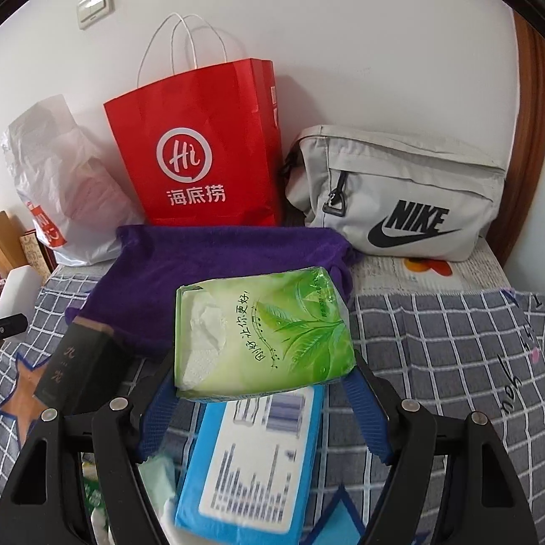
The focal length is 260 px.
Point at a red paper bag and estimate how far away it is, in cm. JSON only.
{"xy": [197, 137], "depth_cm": 28.8}
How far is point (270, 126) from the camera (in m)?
0.309
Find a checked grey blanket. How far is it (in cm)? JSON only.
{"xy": [458, 354], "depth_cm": 23.2}
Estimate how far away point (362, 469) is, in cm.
17.4
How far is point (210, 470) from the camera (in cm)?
14.5
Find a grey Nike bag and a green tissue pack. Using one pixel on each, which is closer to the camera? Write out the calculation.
Grey Nike bag: pixel (398, 195), depth ≈ 28.6 cm
Green tissue pack: pixel (267, 333), depth ≈ 10.1 cm
Depths: 10.1 < 28.6
Closer to the camera: green tissue pack
